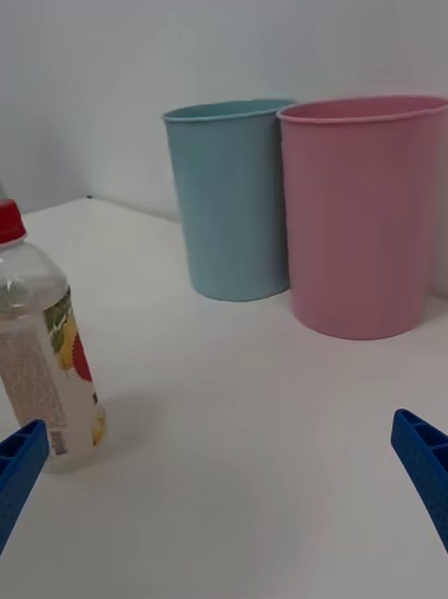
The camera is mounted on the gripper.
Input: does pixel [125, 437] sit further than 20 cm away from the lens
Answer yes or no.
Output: yes
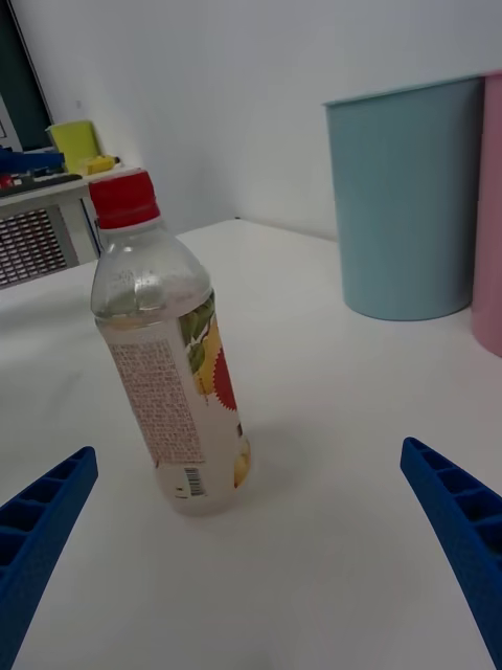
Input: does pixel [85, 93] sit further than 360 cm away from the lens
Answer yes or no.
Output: no
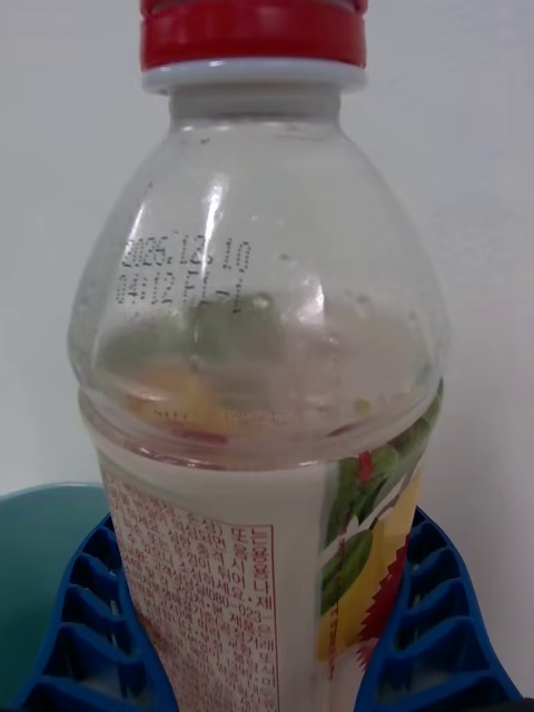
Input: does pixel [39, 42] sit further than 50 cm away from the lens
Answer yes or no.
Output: no
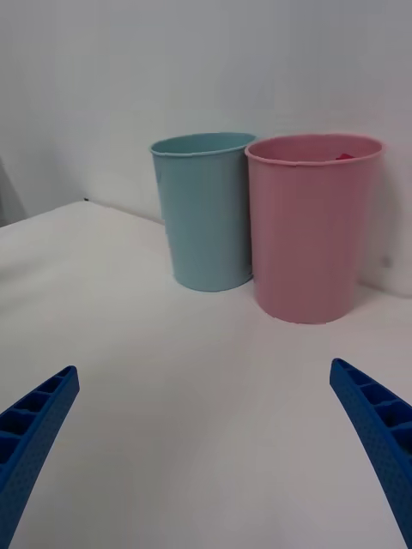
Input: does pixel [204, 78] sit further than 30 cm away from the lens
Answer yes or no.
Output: yes
